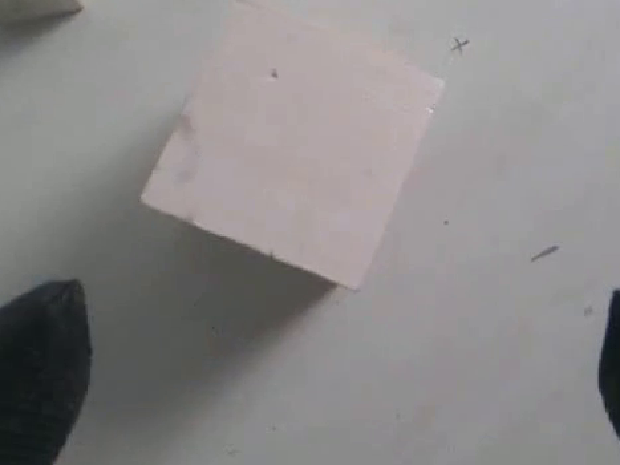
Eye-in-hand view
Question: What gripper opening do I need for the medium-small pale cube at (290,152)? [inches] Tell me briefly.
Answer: The span of the medium-small pale cube at (290,152) from edge to edge is 3.1 in.

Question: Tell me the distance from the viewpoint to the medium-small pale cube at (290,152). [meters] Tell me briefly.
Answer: Along the camera's viewing axis, the medium-small pale cube at (290,152) is 0.223 m out.

